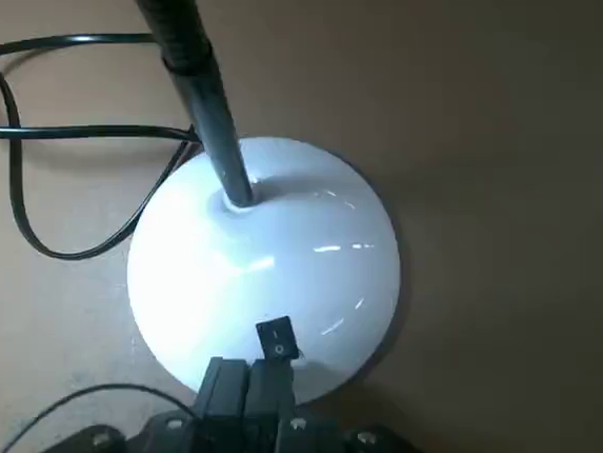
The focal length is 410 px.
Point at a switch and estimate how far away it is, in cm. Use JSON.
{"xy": [278, 338], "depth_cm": 18.0}
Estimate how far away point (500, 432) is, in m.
0.199
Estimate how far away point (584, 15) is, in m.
0.231
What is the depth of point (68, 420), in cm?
20.9
